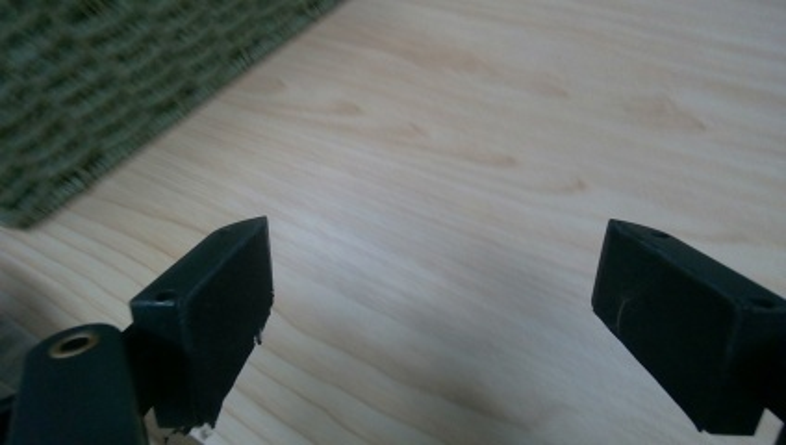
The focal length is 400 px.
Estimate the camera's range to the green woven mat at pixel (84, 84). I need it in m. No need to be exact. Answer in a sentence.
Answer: Seen from the camera, the green woven mat at pixel (84, 84) lies at a depth of 0.17 metres.
